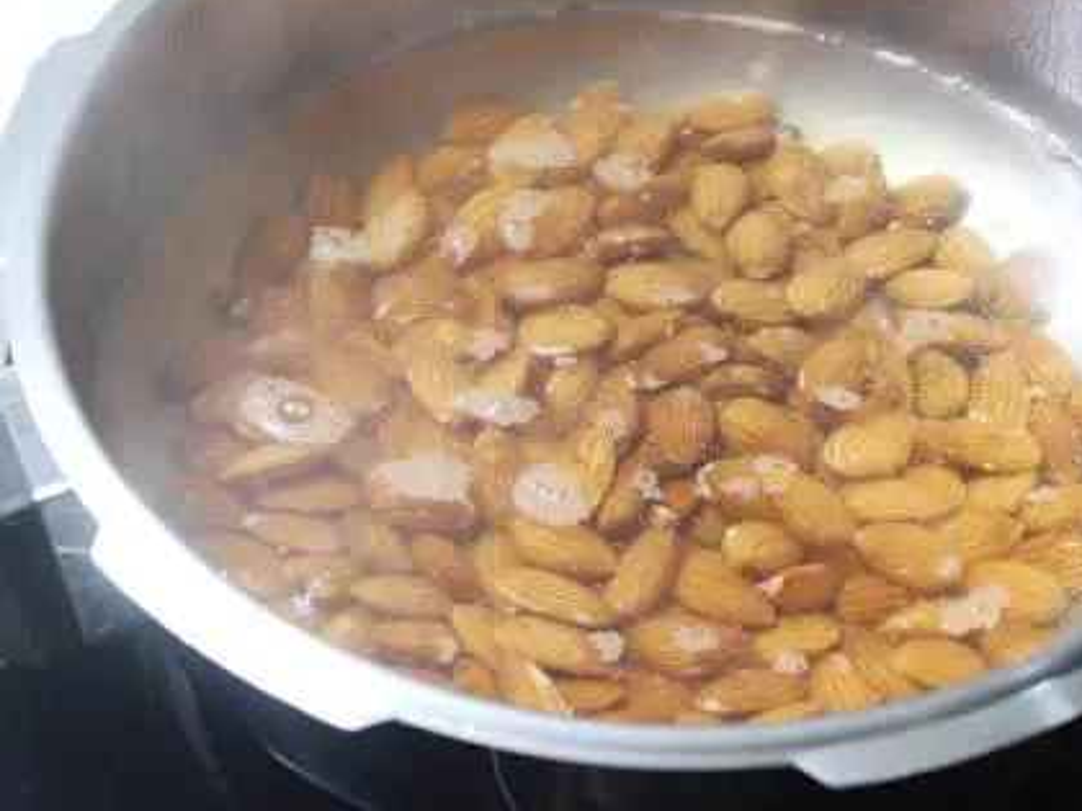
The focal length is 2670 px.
the almond located at <689, 644> longest dimension	21 millimeters
